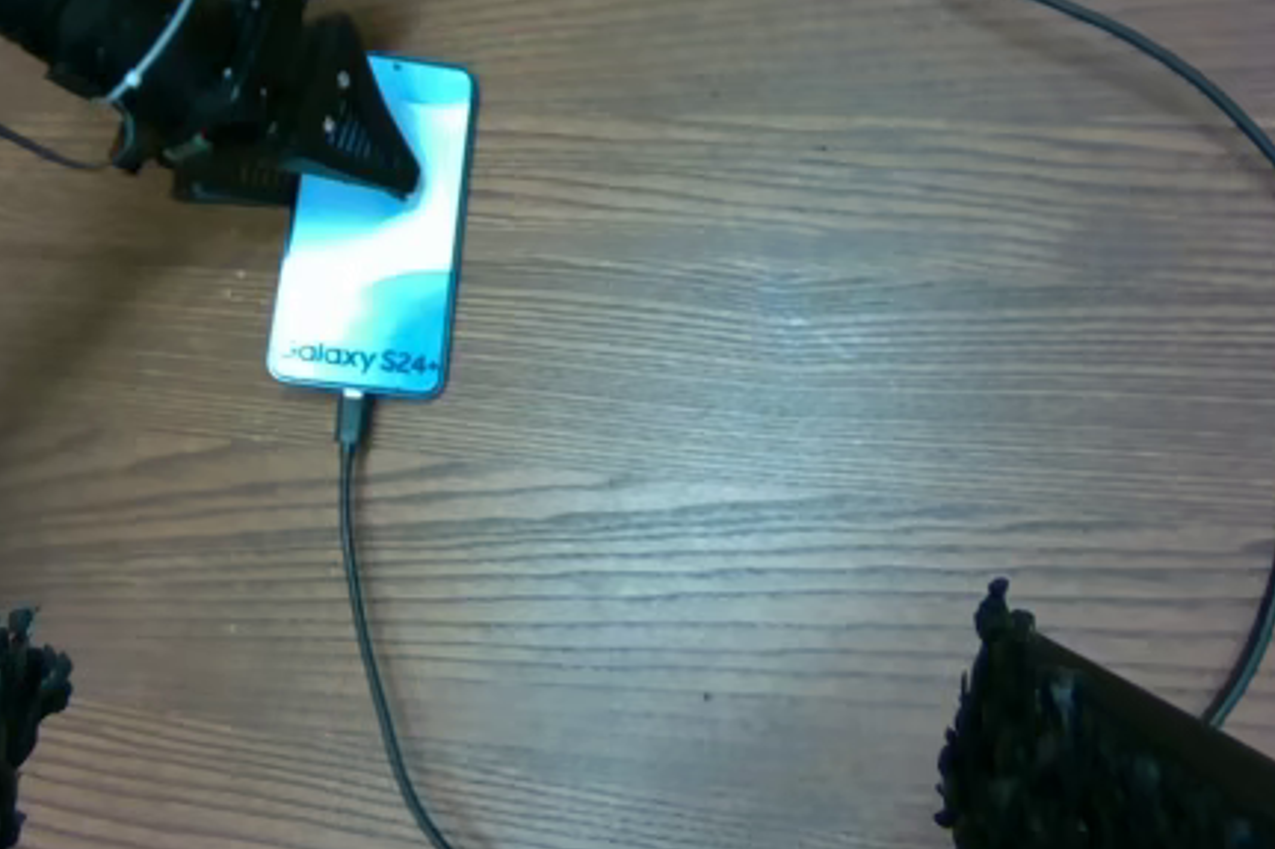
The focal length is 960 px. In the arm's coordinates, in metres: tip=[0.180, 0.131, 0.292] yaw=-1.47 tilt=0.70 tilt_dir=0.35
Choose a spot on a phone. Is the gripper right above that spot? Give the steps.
Phone: pixel (374, 252)
Spot straight below the gripper: (660, 592)
Offset right in the picture ~ -0.122 m
Offset up in the picture ~ 0.145 m
Picture right, in the arm's axes = (cos(yaw), sin(yaw)) = (cos(-1.47), sin(-1.47)) = (0.101, -0.995)
Picture up, in the arm's axes = (-sin(yaw), cos(yaw)) = (0.995, 0.101)
Move = offset right * picture right + offset up * picture up = -0.122 * (0.101, -0.995) + 0.145 * (0.995, 0.101) = (0.132, 0.136) m
Target = tip + move = (0.180, 0.131) + (0.132, 0.136) = (0.312, 0.267) m
Distance to move = sqrt(0.132**2 + 0.136**2) = 0.190 m
Lined up (within 0.02 m)? 0.190 >= 0.02, so no
